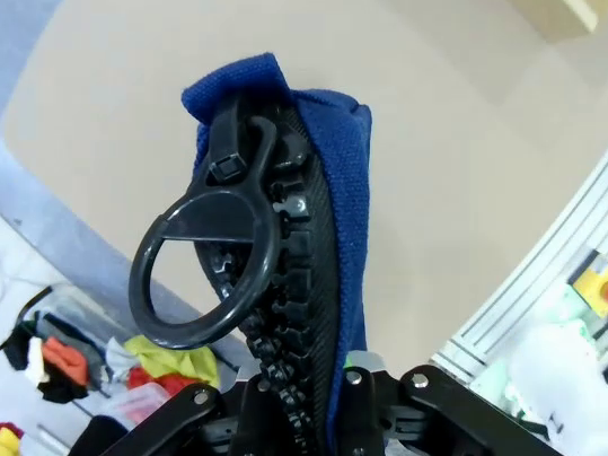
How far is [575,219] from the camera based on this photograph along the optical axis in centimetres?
53.7

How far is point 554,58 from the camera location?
348mm

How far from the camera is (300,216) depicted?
0.283 ft

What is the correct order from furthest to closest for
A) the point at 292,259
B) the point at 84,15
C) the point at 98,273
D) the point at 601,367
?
1. the point at 98,273
2. the point at 601,367
3. the point at 84,15
4. the point at 292,259

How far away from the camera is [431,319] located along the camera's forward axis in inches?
17.41

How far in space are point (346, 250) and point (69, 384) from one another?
1667mm

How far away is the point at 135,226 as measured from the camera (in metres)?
0.420

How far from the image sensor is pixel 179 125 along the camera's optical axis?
1.268ft

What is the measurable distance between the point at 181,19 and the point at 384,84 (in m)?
0.209

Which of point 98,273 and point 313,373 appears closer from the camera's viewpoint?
point 313,373

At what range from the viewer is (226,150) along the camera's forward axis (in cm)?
8.9

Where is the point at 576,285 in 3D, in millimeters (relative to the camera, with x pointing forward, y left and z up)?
(541, -428, -92)

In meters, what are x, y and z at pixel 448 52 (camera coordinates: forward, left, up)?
(0.355, -0.140, 0.169)

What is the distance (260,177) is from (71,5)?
0.425m

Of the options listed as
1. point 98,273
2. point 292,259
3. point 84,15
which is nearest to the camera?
point 292,259

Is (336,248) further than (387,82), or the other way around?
(387,82)

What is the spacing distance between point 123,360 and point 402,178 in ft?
4.360

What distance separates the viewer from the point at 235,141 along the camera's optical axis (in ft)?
0.294

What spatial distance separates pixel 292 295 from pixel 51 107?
43.1 centimetres

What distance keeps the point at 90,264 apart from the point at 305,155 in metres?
1.543

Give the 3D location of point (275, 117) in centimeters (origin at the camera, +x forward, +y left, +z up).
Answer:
(9.7, 0.7, 2.7)

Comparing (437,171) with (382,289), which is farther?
(382,289)

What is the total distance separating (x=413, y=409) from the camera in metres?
0.100
